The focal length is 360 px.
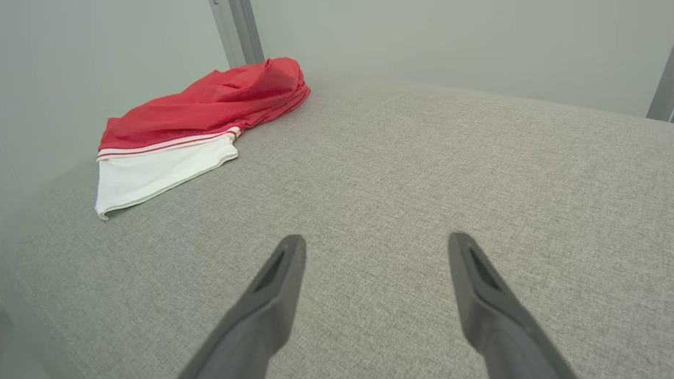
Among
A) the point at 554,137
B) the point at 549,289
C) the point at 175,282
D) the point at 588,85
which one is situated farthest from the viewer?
the point at 588,85

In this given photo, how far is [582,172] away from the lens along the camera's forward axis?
26.9 centimetres

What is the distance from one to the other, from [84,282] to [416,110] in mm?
353

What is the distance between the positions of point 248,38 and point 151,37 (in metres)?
0.299

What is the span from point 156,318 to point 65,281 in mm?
115

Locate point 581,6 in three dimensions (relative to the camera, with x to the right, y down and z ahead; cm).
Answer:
(40.8, -30.7, 58.3)

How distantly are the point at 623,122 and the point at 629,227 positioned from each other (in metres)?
0.183

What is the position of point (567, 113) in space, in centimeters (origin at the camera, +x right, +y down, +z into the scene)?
(24.4, -8.1, 36.8)

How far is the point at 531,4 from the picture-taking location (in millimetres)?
628

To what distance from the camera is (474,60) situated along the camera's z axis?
29.07 inches

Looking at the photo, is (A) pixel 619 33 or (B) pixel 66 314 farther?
(A) pixel 619 33

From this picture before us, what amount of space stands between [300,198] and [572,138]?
252 mm

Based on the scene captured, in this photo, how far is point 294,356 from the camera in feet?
0.643

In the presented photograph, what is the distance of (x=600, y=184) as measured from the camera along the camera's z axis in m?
0.254

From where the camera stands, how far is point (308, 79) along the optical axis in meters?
0.568

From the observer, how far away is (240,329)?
75 mm

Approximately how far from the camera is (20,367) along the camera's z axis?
25.42 inches

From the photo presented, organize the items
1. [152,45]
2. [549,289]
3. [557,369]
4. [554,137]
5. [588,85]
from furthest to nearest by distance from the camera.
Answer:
[152,45]
[588,85]
[554,137]
[549,289]
[557,369]

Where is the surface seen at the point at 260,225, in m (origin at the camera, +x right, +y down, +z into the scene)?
(-0.059, 0.029, 0.283)

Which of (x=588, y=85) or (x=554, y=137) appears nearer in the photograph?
(x=554, y=137)

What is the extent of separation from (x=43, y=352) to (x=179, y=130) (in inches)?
9.75

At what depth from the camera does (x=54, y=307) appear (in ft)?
0.941

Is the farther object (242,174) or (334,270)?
(242,174)
